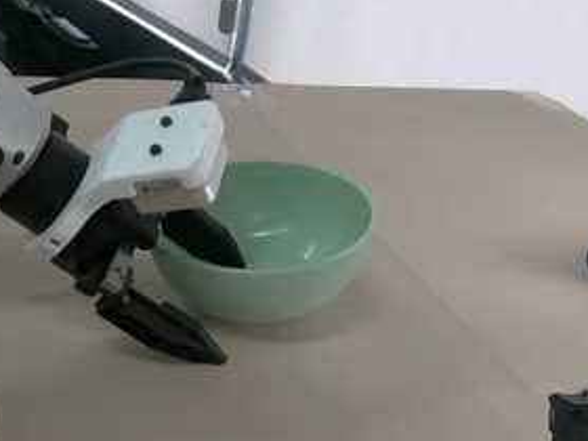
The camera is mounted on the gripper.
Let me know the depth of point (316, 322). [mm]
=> 480
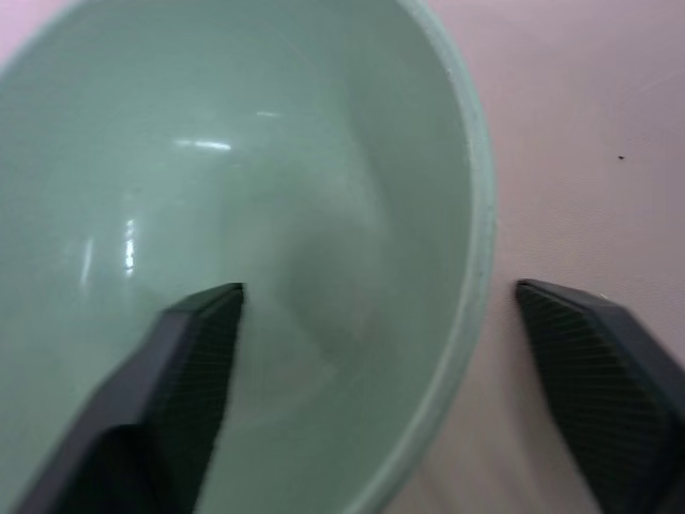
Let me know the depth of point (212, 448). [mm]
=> 77
